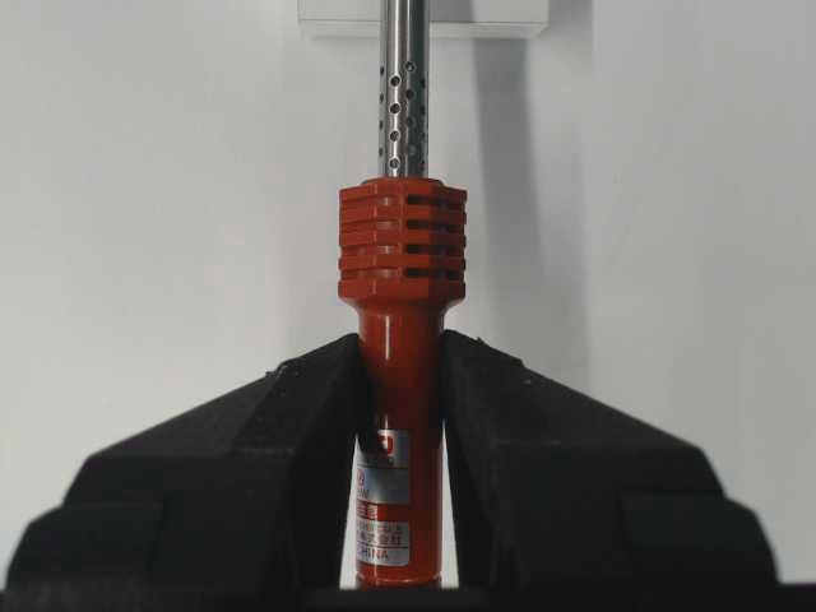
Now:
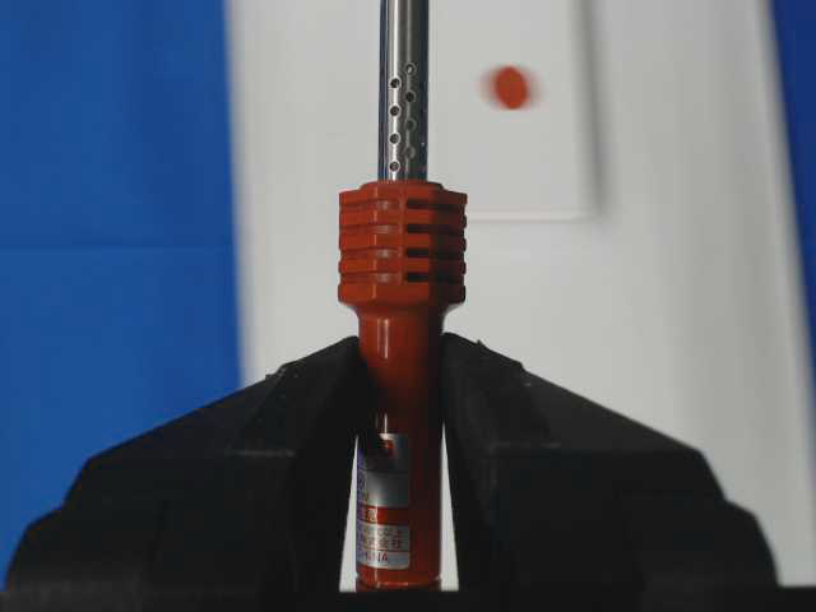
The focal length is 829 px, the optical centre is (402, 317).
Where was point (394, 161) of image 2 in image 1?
moved
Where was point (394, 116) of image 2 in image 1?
moved
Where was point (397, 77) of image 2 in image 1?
moved
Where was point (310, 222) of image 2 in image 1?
[54, 37]
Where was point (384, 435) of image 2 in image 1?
moved
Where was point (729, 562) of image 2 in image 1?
on the gripper
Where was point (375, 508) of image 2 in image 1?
moved
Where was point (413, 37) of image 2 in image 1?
moved
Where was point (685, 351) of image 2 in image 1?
[671, 258]
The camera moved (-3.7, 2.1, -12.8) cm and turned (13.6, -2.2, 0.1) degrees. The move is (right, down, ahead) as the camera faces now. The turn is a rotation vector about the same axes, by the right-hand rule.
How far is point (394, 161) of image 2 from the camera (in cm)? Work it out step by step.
In image 1: it moved, so can't triangulate
Depth by eye ≈ 15.6 cm
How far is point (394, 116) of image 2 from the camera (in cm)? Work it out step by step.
In image 1: it moved, so can't triangulate
Depth by eye ≈ 15.7 cm
